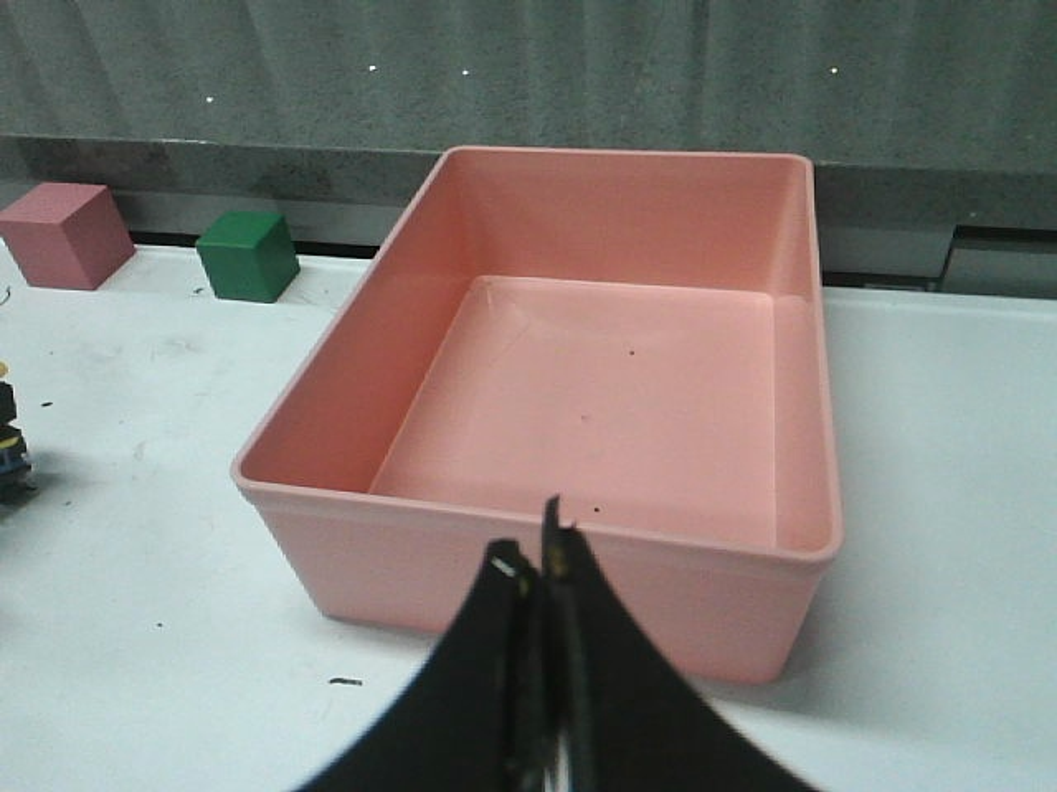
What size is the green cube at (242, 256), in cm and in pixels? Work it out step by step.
True size: about 6.7 cm
Edges: (200, 256), (294, 256)
Size in the image = 294 - 200 = 94 px
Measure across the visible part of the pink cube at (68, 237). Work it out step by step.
True size: about 9.3 cm
Edges: (39, 185), (97, 287)
Size in the image = sqrt((97 - 39)^2 + (287 - 185)^2) = 117 px
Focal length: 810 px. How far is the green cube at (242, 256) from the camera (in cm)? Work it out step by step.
Depth = focal length * true size / size in the image = 810 * 6.7 / 94 = 57.7 cm
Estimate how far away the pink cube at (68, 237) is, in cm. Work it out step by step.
Depth = focal length * true size / size in the image = 810 * 9.3 / 117 = 64.4 cm
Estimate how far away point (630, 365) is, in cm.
52.5
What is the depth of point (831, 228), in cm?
56.0
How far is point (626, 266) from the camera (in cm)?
58.4
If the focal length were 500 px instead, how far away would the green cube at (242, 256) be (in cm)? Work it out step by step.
Depth = focal length * true size / size in the image = 500 * 6.7 / 94 = 35.6 cm
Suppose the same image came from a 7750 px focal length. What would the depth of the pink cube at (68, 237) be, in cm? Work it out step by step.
Depth = focal length * true size / size in the image = 7750 * 9.3 / 117 = 616.0 cm
